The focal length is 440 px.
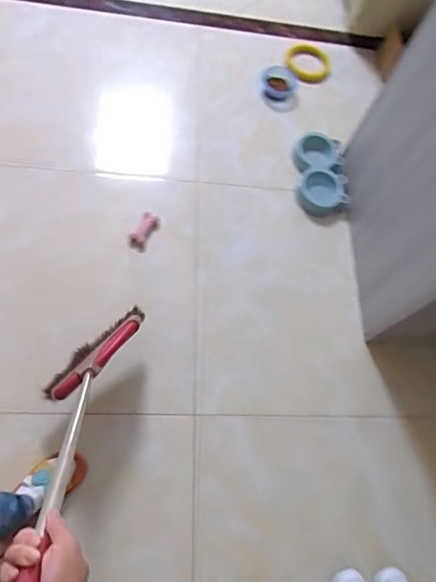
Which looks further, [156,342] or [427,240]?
[156,342]

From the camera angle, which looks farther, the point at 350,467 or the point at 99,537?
the point at 350,467

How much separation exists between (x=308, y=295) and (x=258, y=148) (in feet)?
2.226

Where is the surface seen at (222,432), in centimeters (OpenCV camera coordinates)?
(1.3, 42.0, 131.6)

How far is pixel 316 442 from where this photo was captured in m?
1.300

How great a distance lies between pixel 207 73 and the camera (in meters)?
1.759

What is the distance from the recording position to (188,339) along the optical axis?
1379 mm

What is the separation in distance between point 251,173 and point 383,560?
1362 mm

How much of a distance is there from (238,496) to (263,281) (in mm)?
653

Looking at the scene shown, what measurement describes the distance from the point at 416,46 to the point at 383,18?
0.595m

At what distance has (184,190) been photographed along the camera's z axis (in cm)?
155.7

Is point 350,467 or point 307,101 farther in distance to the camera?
point 307,101

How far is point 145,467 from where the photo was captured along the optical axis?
4.081 ft

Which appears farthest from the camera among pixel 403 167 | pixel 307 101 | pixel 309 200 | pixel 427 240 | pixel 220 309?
pixel 307 101

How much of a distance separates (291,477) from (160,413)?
1.373ft

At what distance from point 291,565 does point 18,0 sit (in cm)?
231.5

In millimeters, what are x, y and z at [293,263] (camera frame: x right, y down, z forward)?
(256, -93, 1502)

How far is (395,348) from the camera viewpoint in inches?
53.97

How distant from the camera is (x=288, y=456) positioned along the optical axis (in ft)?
4.240

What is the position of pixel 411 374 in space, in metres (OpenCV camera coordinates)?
(0.602, 0.258, 1.375)

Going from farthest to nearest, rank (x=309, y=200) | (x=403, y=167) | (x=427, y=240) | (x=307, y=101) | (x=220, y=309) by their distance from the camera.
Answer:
(x=307, y=101)
(x=309, y=200)
(x=220, y=309)
(x=403, y=167)
(x=427, y=240)

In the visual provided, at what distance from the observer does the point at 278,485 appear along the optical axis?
1256mm

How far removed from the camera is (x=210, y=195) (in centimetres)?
153.7
